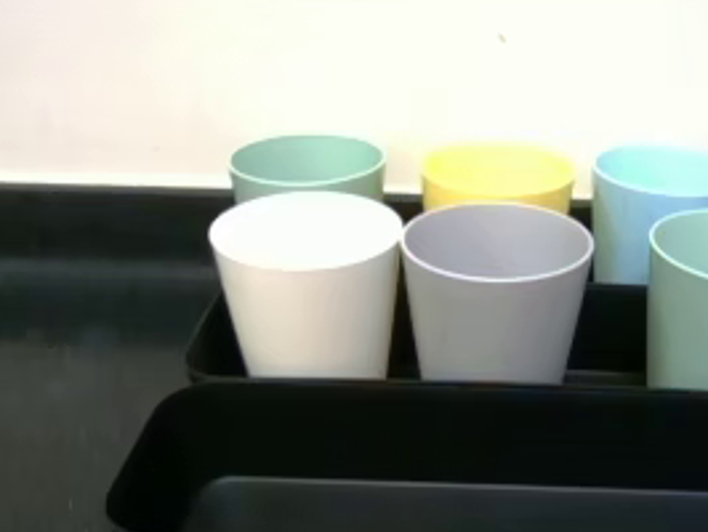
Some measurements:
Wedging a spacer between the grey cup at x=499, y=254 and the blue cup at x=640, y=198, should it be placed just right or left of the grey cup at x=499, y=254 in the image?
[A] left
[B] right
B
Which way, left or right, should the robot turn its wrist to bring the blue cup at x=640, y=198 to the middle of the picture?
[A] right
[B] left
A
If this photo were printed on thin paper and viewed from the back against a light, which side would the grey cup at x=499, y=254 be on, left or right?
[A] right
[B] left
B
